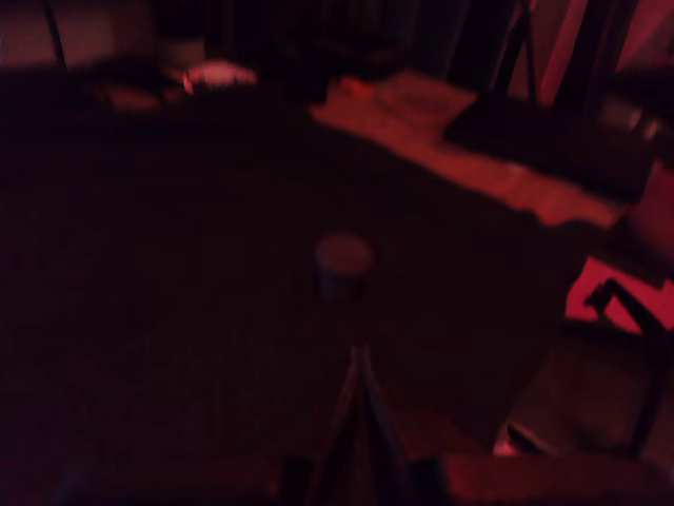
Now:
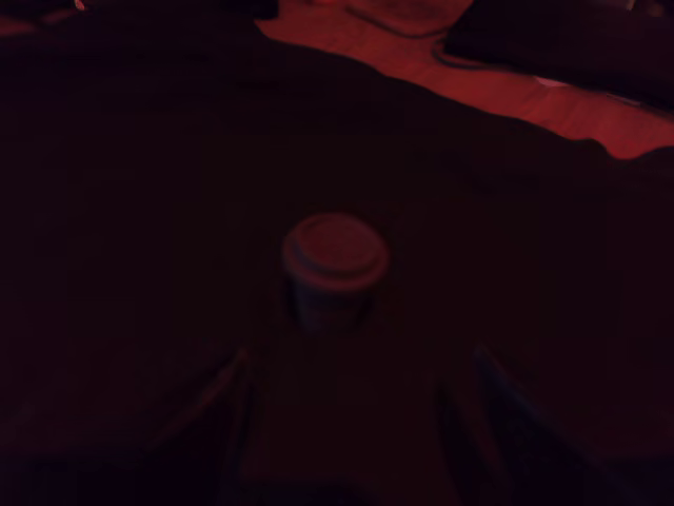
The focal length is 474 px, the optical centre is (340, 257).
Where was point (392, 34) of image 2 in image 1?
[407, 122]
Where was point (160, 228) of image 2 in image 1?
[242, 237]
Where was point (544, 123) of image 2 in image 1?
[503, 195]
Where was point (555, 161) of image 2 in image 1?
[500, 221]
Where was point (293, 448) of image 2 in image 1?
[310, 352]
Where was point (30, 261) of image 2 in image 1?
[169, 248]
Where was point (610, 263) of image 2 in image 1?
[517, 284]
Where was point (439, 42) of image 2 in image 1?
[440, 132]
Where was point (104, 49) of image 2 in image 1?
[210, 123]
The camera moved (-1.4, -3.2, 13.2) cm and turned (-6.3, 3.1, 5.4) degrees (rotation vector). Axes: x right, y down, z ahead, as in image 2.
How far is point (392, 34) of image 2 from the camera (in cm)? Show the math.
Same point in image 1: (407, 122)
Lens distortion: small
Corrected for the turn = (407, 122) rotated by (6.3, -3.1, -5.4) degrees = (367, 60)
Shift in y = 60 − 34 = 26 px
Pixels from centre = 60 − 257 = -197 px
Depth = (focal length × move down − pixels from centre × move ahead) ÷ shift = (474 × (-3.2) − (-197) × 13.2) ÷ 26 = (-1516.8 − (-2600.4)) ÷ 26 = 1083.6 ÷ 26 = 41.7 cm
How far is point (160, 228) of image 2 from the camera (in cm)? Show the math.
Same point in image 1: (242, 237)
Lens distortion: small
Corrected for the turn = (242, 237) rotated by (6.3, -3.1, -5.4) degrees = (210, 195)
Shift in x = 210 − 160 = 50 px
Pixels from centre = 210 − 340 = -130 px
Depth = (focal length × move right − pixels from centre × move ahead) ÷ shift = (474 × (-1.4) − (-130) × 13.2) ÷ 50 = (-663.6 − (-1716)) ÷ 50 = 1052.4 ÷ 50 = 21.0 cm
